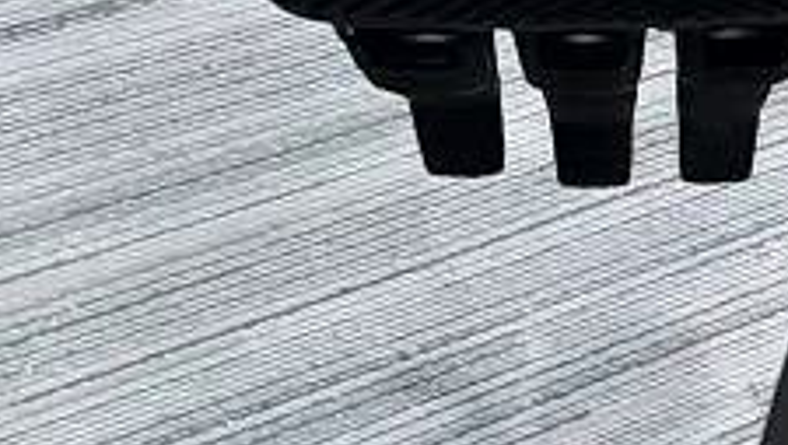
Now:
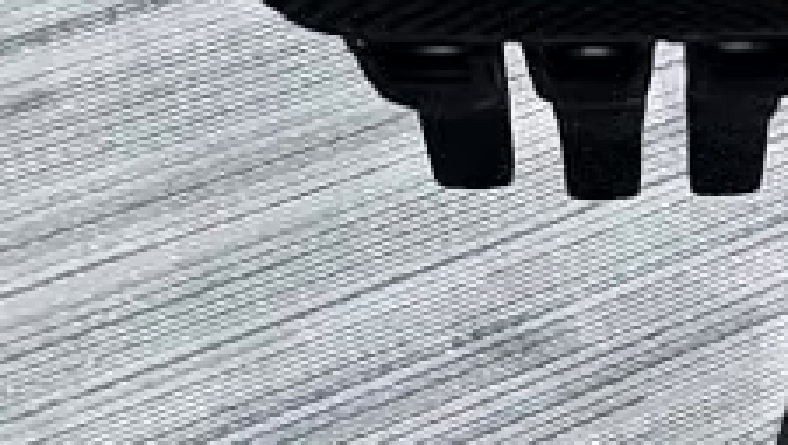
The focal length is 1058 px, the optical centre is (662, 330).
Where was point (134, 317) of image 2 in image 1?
[77, 324]
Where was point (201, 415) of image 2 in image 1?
[142, 424]
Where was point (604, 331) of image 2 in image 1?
[551, 345]
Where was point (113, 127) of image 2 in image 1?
[59, 134]
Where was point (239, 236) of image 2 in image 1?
[186, 245]
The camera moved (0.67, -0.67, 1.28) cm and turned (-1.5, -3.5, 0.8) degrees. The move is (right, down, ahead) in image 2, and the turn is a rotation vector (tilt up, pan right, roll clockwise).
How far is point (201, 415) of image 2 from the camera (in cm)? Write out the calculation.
In image 1: (142, 424)
Lens distortion: small
Corrected for the turn = (142, 424) rotated by (1.5, 3.5, -0.8) degrees = (222, 401)
Shift in x = 222 - 201 = 21 px
Pixels from centre = 222 - 662 = -440 px
Depth = (focal length · move right - pixels from centre · move ahead) / shift = (1058 · 0.67 - (-440) · 1.28) / 21 = (708.86 - (-563.2)) / 21 = 1272.06 / 21 = 60.6 cm
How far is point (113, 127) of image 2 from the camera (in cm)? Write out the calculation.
In image 1: (59, 134)
Lens distortion: small
Corrected for the turn = (59, 134) rotated by (1.5, 3.5, -0.8) degrees = (136, 120)
Shift in x = 136 - 113 = 23 px
Pixels from centre = 136 - 662 = -526 px
Depth = (focal length · move right - pixels from centre · move ahead) / shift = (1058 · 0.67 - (-526) · 1.28) / 23 = (708.86 - (-673.28)) / 23 = 1382.14 / 23 = 60.1 cm
